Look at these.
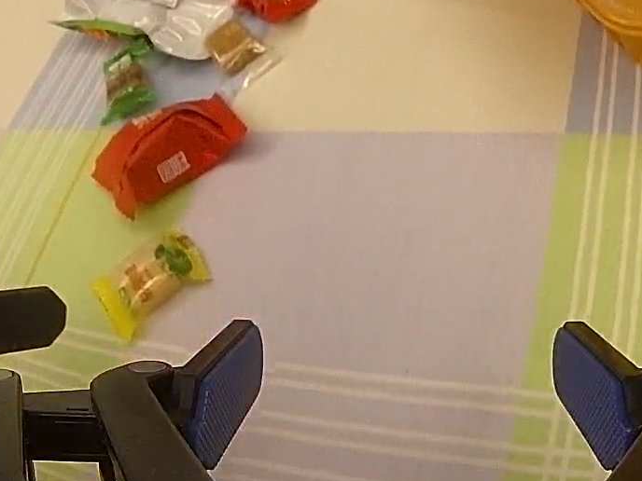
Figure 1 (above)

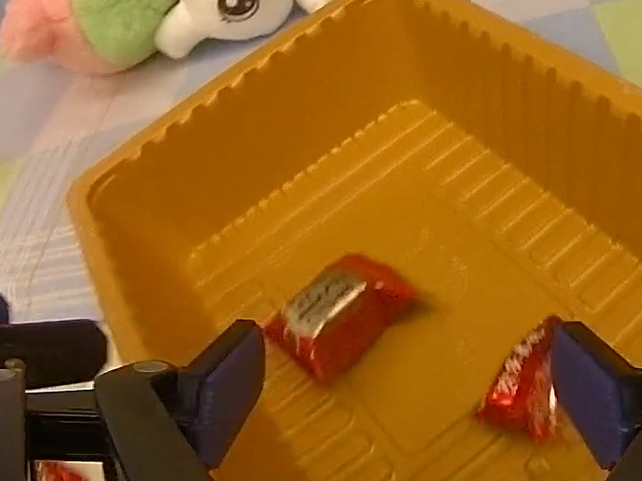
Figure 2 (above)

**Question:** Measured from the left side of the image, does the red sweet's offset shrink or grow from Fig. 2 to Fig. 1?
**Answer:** Shrink

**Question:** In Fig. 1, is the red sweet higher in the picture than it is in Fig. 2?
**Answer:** Yes

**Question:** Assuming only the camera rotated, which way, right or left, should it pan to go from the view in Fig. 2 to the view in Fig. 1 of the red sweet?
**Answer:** Right

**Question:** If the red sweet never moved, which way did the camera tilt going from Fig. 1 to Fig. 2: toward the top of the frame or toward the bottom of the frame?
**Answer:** Toward the top of the frame

